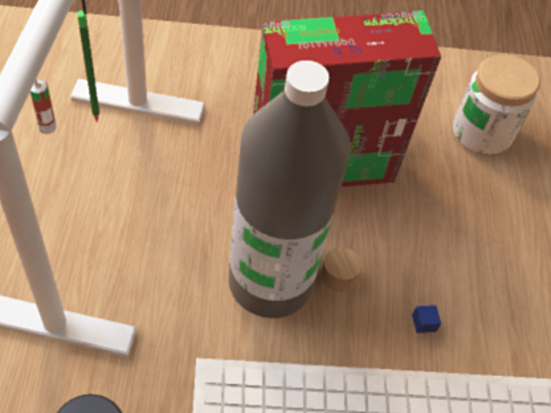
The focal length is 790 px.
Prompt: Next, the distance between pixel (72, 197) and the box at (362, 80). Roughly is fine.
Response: Approx. 343 millimetres

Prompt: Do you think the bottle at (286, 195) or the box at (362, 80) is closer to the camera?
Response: The bottle

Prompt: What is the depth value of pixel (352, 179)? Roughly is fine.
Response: Approx. 899 millimetres

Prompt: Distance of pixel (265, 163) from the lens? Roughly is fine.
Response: Approx. 615 millimetres

